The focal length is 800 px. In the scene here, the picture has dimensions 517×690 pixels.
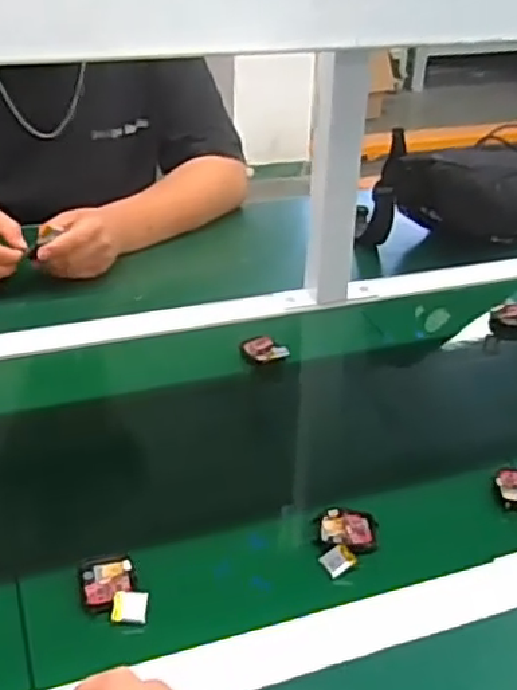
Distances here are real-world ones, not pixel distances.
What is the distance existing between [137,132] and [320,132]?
34.2 centimetres

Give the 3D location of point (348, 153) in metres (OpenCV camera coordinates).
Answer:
(0.091, -0.192, 0.806)

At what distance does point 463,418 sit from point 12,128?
2.179ft

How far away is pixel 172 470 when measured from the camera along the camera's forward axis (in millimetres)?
1415

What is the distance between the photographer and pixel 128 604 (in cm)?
52.5

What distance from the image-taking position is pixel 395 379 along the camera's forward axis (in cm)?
94.6

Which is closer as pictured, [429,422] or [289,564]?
[289,564]

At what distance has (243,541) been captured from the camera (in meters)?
0.595

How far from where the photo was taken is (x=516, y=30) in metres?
0.365

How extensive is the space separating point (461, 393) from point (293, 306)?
0.218 meters

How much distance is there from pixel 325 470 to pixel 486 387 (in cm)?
23.4

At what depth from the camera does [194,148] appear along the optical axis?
105.3 cm

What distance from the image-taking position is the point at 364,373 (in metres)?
0.960

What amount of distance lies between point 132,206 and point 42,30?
0.669 metres

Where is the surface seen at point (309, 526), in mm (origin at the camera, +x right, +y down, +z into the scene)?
(39, 138, 605)

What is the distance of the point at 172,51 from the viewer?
32.5cm

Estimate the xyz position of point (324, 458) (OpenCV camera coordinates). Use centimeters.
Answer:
(8.3, 14.3, 100.5)

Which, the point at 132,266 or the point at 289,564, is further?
the point at 132,266

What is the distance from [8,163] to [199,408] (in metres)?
0.540

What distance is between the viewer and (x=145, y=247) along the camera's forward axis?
3.307 feet
